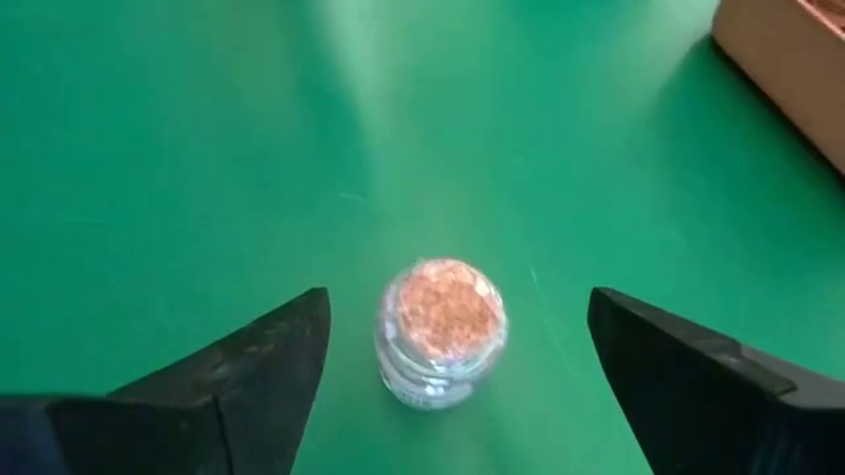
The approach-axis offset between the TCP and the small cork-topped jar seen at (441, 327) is 1.4 cm.
